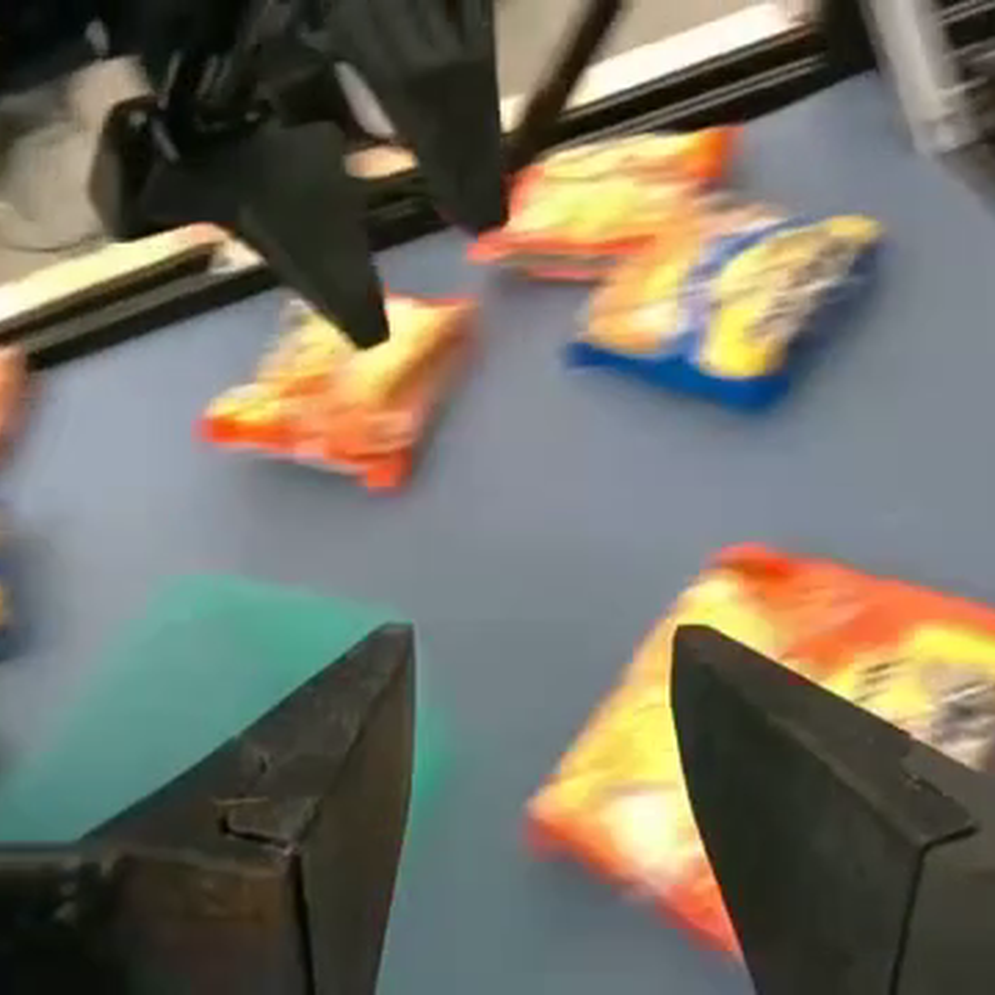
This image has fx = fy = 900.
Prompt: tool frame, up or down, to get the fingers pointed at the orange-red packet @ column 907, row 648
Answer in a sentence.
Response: In the tool frame, pointing straight at the orange-red packet @ column 907, row 648 requires the gripper to move down.

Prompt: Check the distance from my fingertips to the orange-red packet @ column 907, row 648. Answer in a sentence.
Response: The fingertips are 216 mm from the orange-red packet @ column 907, row 648.

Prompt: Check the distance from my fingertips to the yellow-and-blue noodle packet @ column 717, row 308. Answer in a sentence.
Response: The fingertips are 343 mm from the yellow-and-blue noodle packet @ column 717, row 308.

